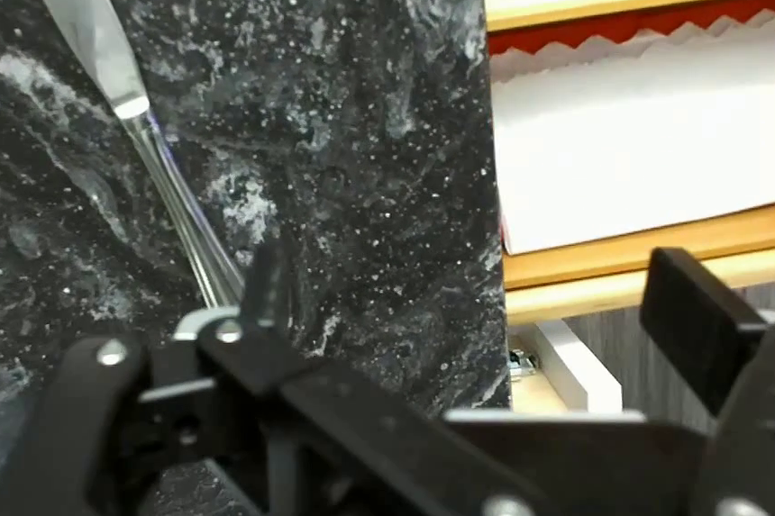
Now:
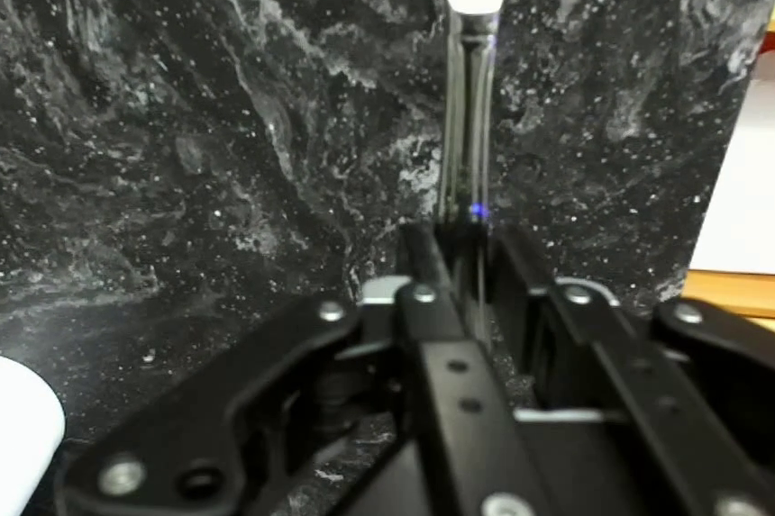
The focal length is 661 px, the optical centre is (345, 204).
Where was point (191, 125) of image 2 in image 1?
[20, 213]
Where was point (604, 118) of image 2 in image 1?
[382, 121]
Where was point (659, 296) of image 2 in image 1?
[484, 266]
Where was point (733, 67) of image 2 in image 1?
[470, 54]
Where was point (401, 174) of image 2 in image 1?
[225, 211]
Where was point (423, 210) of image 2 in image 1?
[255, 239]
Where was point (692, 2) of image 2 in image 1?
[418, 8]
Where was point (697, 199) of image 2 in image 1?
[483, 172]
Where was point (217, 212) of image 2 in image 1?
[66, 289]
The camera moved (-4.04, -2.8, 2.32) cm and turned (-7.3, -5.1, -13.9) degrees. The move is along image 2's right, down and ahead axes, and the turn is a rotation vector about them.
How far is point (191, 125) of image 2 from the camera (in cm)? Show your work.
In image 1: (20, 213)
Lens distortion: small
Without the rotation = (20, 213) rotated by (7.3, 5.1, 13.9) degrees = (103, 61)
Shift in x = 103 − 191 = -88 px
Pixels from centre = 103 − 345 = -242 px
Depth = (focal length × move right − pixels from centre × move ahead) ÷ shift = (661 × (-4.04) − (-242) × 2.32) ÷ (-88) = (-2670.44 − (-561.44)) ÷ (-88) = -2109 ÷ (-88) = 24.0 cm
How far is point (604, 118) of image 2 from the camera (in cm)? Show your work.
In image 1: (382, 121)
Lens distortion: small
Without the rotation = (382, 121) rotated by (7.3, 5.1, 13.9) degrees = (473, 52)
Shift in x = 473 − 604 = -131 px
Pixels from centre = 473 − 345 = 128 px
Depth = (focal length × move right − pixels from centre × move ahead) ÷ shift = (661 × (-4.04) − 128 × 2.32) ÷ (-131) = (-2670.44 − 296.96) ÷ (-131) = -2967.4 ÷ (-131) = 22.7 cm
